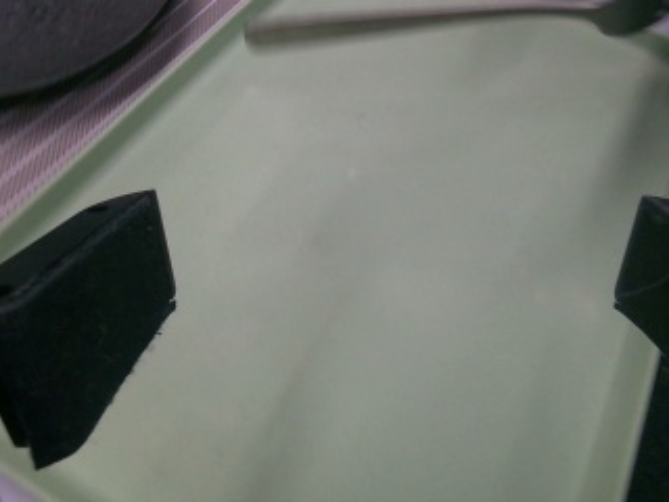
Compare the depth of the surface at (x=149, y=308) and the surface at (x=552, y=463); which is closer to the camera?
The nearer one is the surface at (x=149, y=308).
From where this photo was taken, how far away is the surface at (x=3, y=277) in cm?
6.1 centimeters.
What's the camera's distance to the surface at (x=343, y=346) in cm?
It's about 19.2 centimeters away.
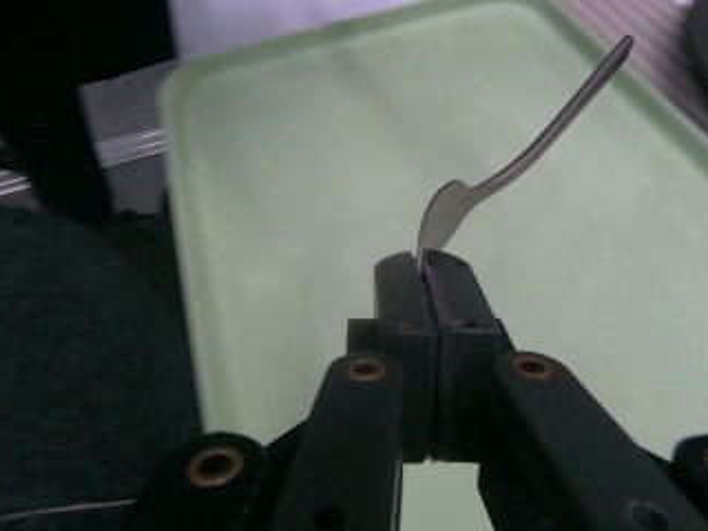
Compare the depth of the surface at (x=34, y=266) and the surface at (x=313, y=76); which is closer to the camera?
The nearer one is the surface at (x=34, y=266).
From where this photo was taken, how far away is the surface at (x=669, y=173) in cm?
23.9 centimeters.
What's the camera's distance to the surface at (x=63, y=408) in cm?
It's about 18.8 centimeters away.
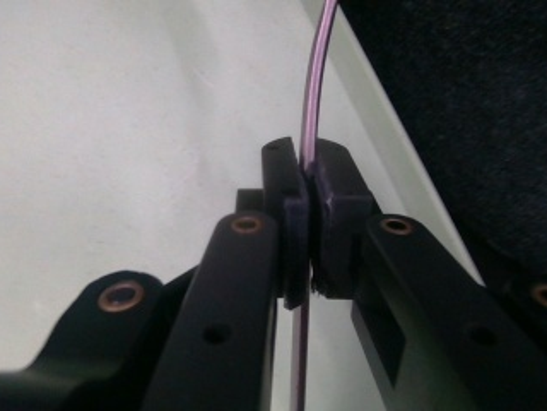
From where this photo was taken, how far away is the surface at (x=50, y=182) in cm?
15.7 centimeters.
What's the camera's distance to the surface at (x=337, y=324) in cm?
It's about 14.4 centimeters away.
